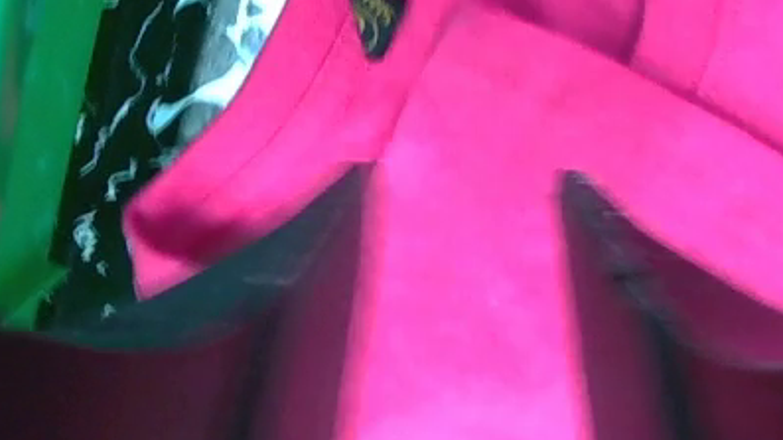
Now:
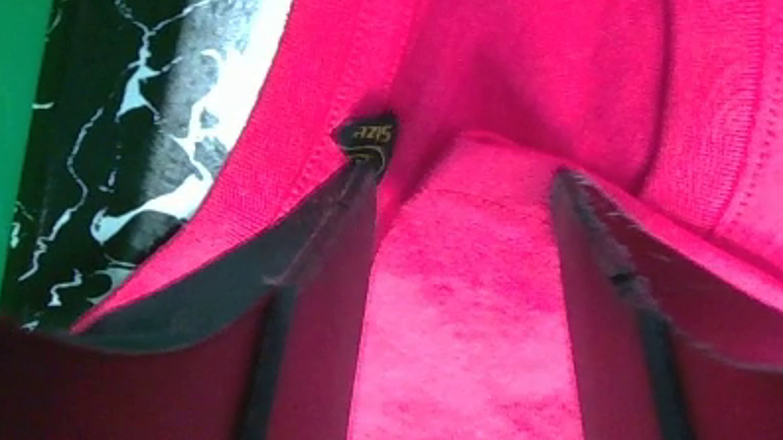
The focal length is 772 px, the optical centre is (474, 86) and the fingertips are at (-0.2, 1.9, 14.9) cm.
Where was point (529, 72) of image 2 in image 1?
out of view
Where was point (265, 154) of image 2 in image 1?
[302, 33]
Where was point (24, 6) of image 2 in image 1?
out of view
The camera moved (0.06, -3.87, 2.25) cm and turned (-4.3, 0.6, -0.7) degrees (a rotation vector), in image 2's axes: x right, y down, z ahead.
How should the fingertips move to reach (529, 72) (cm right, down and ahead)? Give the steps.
Same point in image 1: out of view, so can't triangulate
Depth ≈ 14.2 cm
Right of the camera = (x - centre x) · depth / focal length = (529 - 474) · 14.2 / 772 = 1.0 cm
Down from the camera = (y - centre y) · depth / focal length = (72 - 86) · 14.2 / 772 = -0.3 cm
Offset = (right, down, depth) - fingertips = (1.0, -0.3, 14.2) - (-0.2, 1.9, 14.9) = (1.2, -2.2, -0.7) cm
Would the fingertips close on that exact spot? no
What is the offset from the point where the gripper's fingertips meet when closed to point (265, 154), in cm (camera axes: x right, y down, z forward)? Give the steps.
Same point in image 1: (302, 33)
Lens distortion: small
Corrected for the turn = (302, 33) rotated by (4.3, -0.6, 0.7) degrees = (293, -28)
Disparity in y = -28 - 154 = -182 px
Pixels from centre = -28 - 86 = -114 px
Depth = (focal length · move down - pixels from centre · move ahead) / disparity = (772 · (-3.87) - (-114) · 2.25) / (-182) = (-2987.64 - (-256.5)) / (-182) = -2731.14 / (-182) = 15.0 cm
Right of the camera = (x - centre x) · depth / focal length = (265 - 474) · 15.0 / 772 = -4.1 cm
Down from the camera = (y - centre y) · depth / focal length = (154 - 86) · 15.0 / 772 = 1.3 cm
Offset = (right, down, depth) - fingertips = (-4.1, 1.3, 15.0) - (-0.2, 1.9, 14.9) = (-3.9, -0.6, 0.1) cm
Would the fingertips close on that exact spot? maybe
